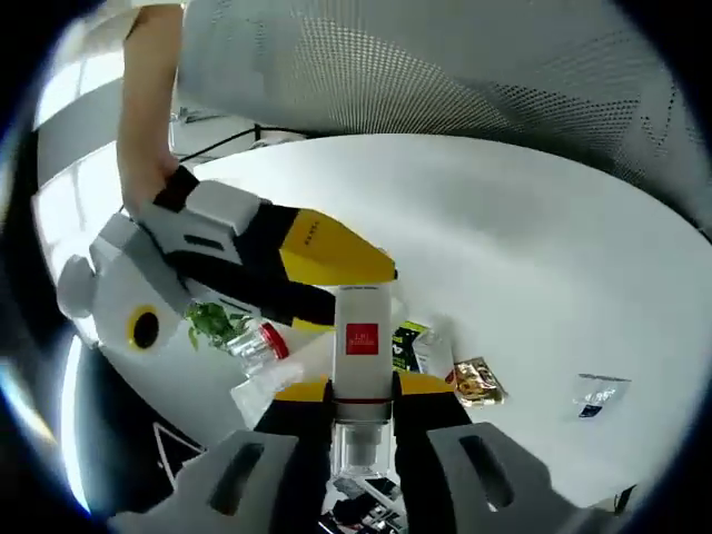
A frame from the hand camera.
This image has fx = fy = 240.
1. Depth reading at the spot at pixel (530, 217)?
approx. 4.8 in
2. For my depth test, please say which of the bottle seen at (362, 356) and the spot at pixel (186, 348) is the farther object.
the spot at pixel (186, 348)
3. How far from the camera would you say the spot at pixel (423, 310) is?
approx. 8.9 in
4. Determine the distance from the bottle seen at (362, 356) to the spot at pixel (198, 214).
approx. 3.7 in
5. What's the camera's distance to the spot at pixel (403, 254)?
approx. 8.6 in
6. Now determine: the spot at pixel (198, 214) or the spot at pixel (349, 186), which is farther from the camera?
the spot at pixel (349, 186)
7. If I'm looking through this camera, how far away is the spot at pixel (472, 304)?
approx. 7.1 in
